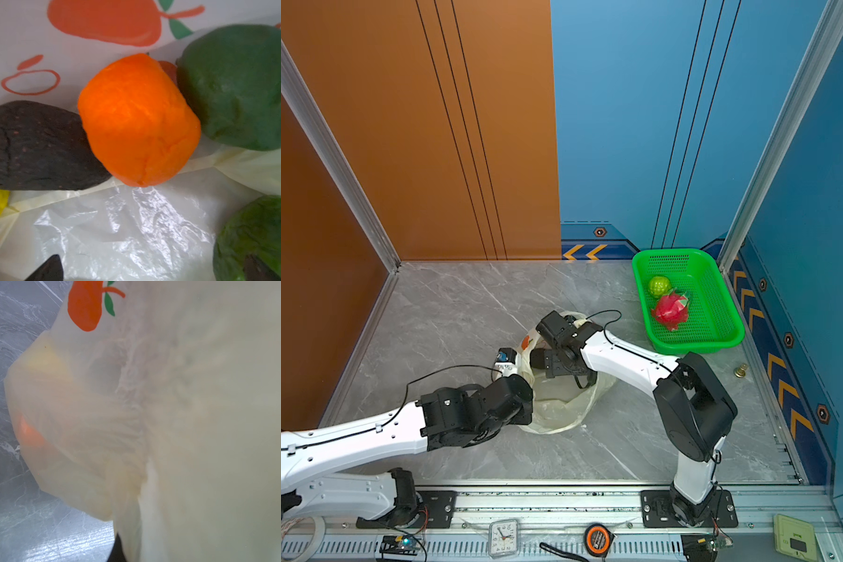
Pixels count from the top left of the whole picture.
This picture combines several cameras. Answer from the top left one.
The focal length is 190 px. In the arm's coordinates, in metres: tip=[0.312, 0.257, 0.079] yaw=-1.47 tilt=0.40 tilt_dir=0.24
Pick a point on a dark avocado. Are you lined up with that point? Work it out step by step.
Dark avocado: at (33, 146)
Spot straight below the gripper: (158, 214)
Error right in the image ≈ -0.072 m
Error up in the image ≈ 0.054 m
Image right, in the arm's axes = (cos(yaw), sin(yaw)) = (cos(-1.47), sin(-1.47)) = (0.101, -0.995)
Image up, in the arm's axes = (-sin(yaw), cos(yaw)) = (0.995, 0.101)
Move = error right × image right + error up × image up = -0.072 × (0.101, -0.995) + 0.054 × (0.995, 0.101) = (0.046, 0.077) m
Goal = tip + move = (0.312, 0.257) + (0.046, 0.077) = (0.358, 0.334) m
Length of the move = √(0.046² + 0.077²) = 0.090 m
Lined up (within 0.02 m)? 0.090 ≥ 0.02, so no
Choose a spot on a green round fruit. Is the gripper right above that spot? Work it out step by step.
Green round fruit: at (273, 249)
Spot straight below the gripper: (158, 214)
Error right in the image ≈ 0.070 m
Error up in the image ≈ -0.004 m
Image right, in the arm's axes = (cos(yaw), sin(yaw)) = (cos(-1.47), sin(-1.47)) = (0.101, -0.995)
Image up, in the arm's axes = (-sin(yaw), cos(yaw)) = (0.995, 0.101)
Move = error right × image right + error up × image up = 0.070 × (0.101, -0.995) + (-0.004) × (0.995, 0.101) = (0.003, -0.070) m
Goal = tip + move = (0.312, 0.257) + (0.003, -0.070) = (0.315, 0.187) m
Length of the move = √(0.003² + (-0.070)²) = 0.070 m
Lined up (within 0.02 m)? 0.070 ≥ 0.02, so no
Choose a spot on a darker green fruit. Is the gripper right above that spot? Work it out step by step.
Darker green fruit: at (252, 87)
Spot straight below the gripper: (158, 214)
Error right in the image ≈ 0.048 m
Error up in the image ≈ 0.082 m
Image right, in the arm's axes = (cos(yaw), sin(yaw)) = (cos(-1.47), sin(-1.47)) = (0.101, -0.995)
Image up, in the arm's axes = (-sin(yaw), cos(yaw)) = (0.995, 0.101)
Move = error right × image right + error up × image up = 0.048 × (0.101, -0.995) + 0.082 × (0.995, 0.101) = (0.086, -0.039) m
Goal = tip + move = (0.312, 0.257) + (0.086, -0.039) = (0.398, 0.218) m
Length of the move = √(0.086² + (-0.039)²) = 0.094 m
Lined up (within 0.02 m)? 0.094 ≥ 0.02, so no
